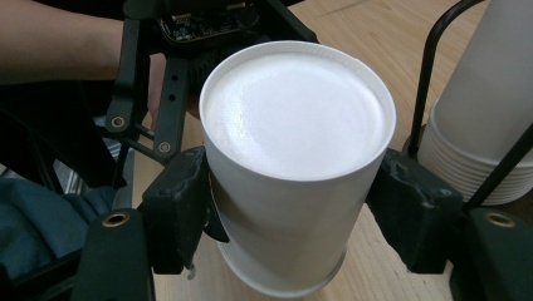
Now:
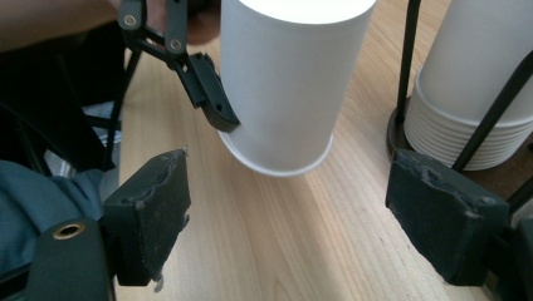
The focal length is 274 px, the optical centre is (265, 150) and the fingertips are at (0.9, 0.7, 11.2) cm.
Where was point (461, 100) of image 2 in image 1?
[476, 143]
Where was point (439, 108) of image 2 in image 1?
[454, 145]
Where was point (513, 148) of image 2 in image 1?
[529, 186]
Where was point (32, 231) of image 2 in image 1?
[46, 253]
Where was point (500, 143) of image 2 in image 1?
[518, 182]
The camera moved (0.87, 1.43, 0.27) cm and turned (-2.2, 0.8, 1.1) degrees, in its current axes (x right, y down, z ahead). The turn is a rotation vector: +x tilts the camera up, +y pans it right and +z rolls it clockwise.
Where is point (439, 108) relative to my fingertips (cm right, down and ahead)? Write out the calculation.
In image 1: (454, 145)
Lens distortion: small
With the camera's turn undone = (454, 145) rotated by (2.2, -0.8, -1.1) degrees = (448, 131)
Shift in y = 131 - 108 = 23 px
Pixels from centre = 131 - 150 = -19 px
Depth = (focal length × move down - pixels from centre × move ahead) / shift = (274 × 1.43 - (-19) × 0.27) / 23 = (391.82 - (-5.13)) / 23 = 396.95 / 23 = 17.3 cm
Right of the camera = (x - centre x) × depth / focal length = (439 - 265) × 17.3 / 274 = 11.0 cm
Down from the camera = (y - centre y) × depth / focal length = (108 - 150) × 17.3 / 274 = -2.7 cm
Offset = (right, down, depth) - fingertips = (11.0, -2.7, 17.3) - (0.9, 0.7, 11.2) = (10.1, -3.4, 6.1) cm
Would closing now pinch that exact spot? no
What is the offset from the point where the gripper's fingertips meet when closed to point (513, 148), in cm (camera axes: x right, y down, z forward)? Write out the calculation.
In image 1: (529, 186)
Lens distortion: small
With the camera's turn undone = (529, 186) rotated by (2.2, -0.8, -1.1) degrees = (521, 170)
Shift in y = 170 - 148 = 22 px
Pixels from centre = 170 - 150 = 20 px
Depth = (focal length × move down - pixels from centre × move ahead) / shift = (274 × 1.43 - 20 × 0.27) / 22 = (391.82 - 5.4) / 22 = 386.42 / 22 = 17.6 cm
Right of the camera ≈ 16.1 cm
Down from the camera ≈ -0.1 cm
Offset = (right, down, depth) - fingertips = (16.1, -0.1, 17.6) - (0.9, 0.7, 11.2) = (15.2, -0.8, 6.4) cm
Would closing now pinch that exact spot? no
